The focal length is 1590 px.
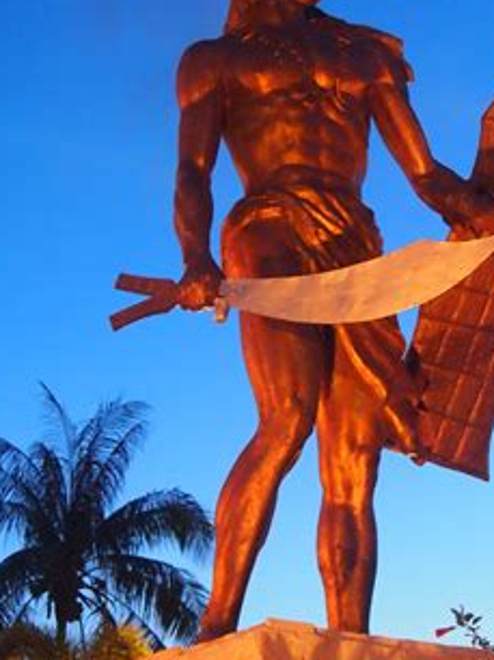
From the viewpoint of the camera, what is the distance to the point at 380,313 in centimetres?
497

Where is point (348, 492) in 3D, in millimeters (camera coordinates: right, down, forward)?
(321, 516, 5021)

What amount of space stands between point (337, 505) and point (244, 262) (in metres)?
0.84

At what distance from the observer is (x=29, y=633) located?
15317mm

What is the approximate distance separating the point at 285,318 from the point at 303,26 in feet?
3.76

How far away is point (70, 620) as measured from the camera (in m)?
20.8

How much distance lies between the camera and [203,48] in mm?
5338

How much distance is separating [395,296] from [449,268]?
24 centimetres

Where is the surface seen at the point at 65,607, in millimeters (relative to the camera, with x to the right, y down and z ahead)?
(-2383, 3647, 20973)

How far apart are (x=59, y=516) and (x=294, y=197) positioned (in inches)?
661

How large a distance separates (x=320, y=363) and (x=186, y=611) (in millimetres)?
17029

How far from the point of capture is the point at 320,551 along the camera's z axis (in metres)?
4.94

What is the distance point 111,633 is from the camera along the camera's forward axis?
5.01 m

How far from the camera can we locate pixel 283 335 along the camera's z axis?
4981 mm

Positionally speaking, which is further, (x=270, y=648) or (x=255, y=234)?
(x=255, y=234)

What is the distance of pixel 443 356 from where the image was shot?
5249 mm

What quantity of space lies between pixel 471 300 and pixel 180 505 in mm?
16734

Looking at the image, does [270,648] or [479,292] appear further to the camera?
[479,292]

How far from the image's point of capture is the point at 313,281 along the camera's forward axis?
4921mm

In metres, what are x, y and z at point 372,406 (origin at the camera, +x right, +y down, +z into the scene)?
(0.40, 0.25, 5.11)

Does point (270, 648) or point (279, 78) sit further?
point (279, 78)
